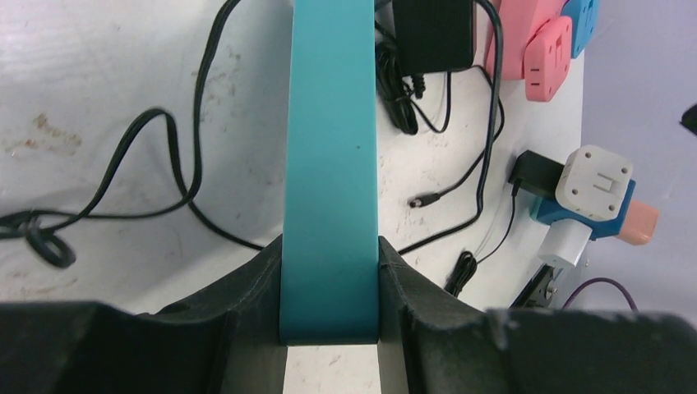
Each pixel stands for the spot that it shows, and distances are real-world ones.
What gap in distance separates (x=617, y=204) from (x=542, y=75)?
14.8 centimetres

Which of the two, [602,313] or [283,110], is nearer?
[602,313]

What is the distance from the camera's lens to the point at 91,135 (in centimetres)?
13.5

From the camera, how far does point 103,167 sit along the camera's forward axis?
0.458ft

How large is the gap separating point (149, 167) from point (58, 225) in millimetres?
39

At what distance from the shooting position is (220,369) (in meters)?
0.062

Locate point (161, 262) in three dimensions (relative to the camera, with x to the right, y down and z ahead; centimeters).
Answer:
(-8.4, 2.8, 16.0)

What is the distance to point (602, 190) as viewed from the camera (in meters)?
0.332

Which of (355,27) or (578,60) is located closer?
(355,27)

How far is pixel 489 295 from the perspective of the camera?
1.337 ft

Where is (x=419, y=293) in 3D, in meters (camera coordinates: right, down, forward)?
(0.018, 0.022, 0.086)

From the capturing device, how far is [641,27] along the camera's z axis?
484mm

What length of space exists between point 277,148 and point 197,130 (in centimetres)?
4.3

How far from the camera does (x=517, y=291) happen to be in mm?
464

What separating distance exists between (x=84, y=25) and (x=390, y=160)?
18.1 centimetres

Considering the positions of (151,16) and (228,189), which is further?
(228,189)

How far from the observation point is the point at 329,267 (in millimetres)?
112
